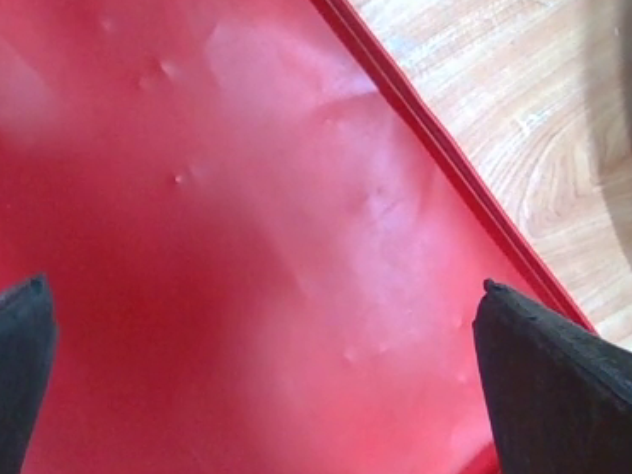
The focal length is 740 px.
[request] Give the range difference of pixel x=530, y=207 relative to pixel x=53, y=427.
a) 3.4 cm b) 7.2 cm
[reply] a
[request] Camera distance of pixel x=126, y=203?
a) 166.0 cm b) 40.1 cm c) 81.6 cm d) 19.7 cm
[reply] d
[request] How far off is pixel x=273, y=387 from whoever took this picture?
a) 13.7 cm b) 21.7 cm c) 5.5 cm d) 8.7 cm
[reply] b
[request] How far back from the lens is pixel x=380, y=219?
a) 5.9 cm b) 21.9 cm c) 11.3 cm
[reply] b
[request] What depth does the camera see pixel x=333, y=164 at?
a) 36.5 cm b) 21.3 cm
[reply] b
[request] Give me the depth of pixel x=113, y=261.
a) 4.1 cm b) 1.9 cm c) 9.1 cm d) 19.8 cm
[reply] d
